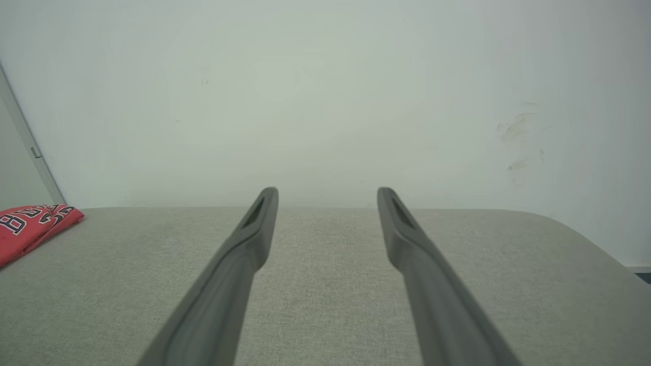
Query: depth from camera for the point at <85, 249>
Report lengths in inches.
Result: That's 14.9 in.
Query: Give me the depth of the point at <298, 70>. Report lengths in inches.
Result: Roughly 22.3 in from the viewpoint.
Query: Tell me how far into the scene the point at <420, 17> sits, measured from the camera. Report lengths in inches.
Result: 19.6 in, roughly.
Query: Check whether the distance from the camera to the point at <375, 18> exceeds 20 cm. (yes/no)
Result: Yes
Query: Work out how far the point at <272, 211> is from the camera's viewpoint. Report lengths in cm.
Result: Approximately 9.7 cm.
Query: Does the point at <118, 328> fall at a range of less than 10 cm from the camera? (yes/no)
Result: No
